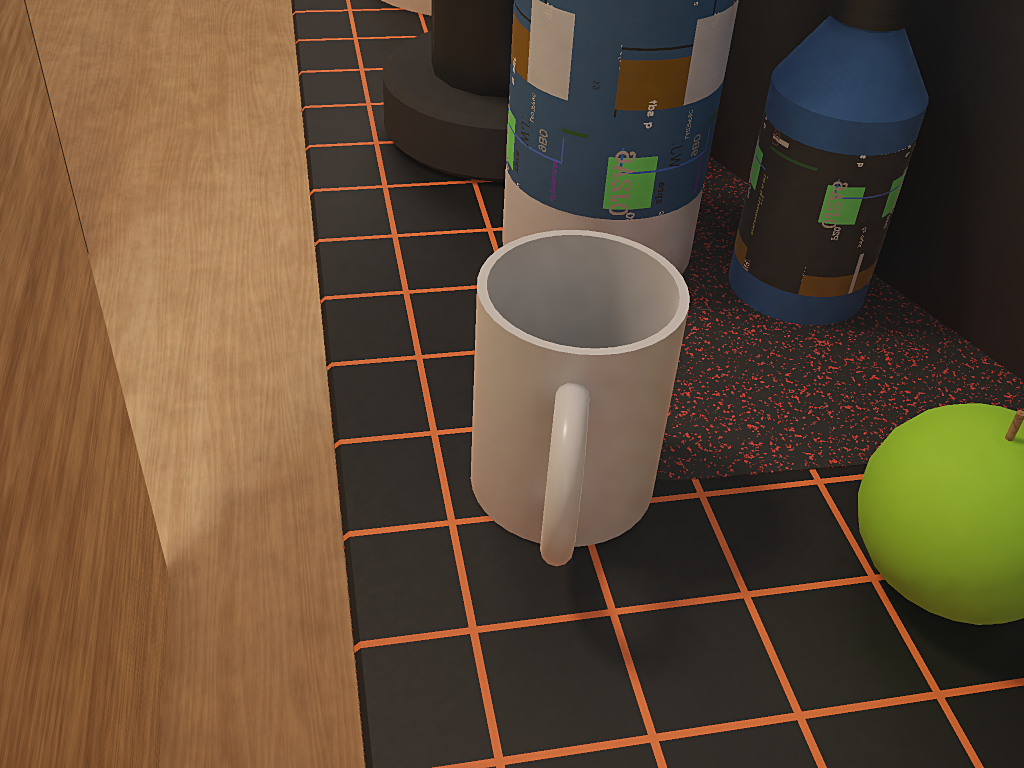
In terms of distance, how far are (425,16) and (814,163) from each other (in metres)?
0.36

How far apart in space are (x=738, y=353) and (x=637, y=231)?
6.6 centimetres

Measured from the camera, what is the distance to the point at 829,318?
458 mm

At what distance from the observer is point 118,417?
1.16m

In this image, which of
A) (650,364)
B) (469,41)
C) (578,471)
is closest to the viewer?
(578,471)

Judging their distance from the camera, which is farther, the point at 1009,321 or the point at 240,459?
the point at 240,459

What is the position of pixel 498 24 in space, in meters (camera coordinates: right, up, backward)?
(-0.006, 0.171, -0.507)

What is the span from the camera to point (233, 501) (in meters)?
1.52

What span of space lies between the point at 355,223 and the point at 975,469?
0.30 m

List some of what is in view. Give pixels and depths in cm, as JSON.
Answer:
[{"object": "mug", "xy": [573, 383], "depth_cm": 31.1}]

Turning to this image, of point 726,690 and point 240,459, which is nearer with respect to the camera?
point 726,690

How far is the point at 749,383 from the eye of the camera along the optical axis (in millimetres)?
427

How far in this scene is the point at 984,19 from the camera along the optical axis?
0.40m

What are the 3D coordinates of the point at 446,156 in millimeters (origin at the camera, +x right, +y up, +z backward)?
(-32, 113, -530)

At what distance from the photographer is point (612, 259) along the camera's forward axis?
35.4 centimetres

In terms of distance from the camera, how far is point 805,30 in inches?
18.99

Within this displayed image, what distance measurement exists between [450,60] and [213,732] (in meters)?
0.97

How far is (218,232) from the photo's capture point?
6.708ft
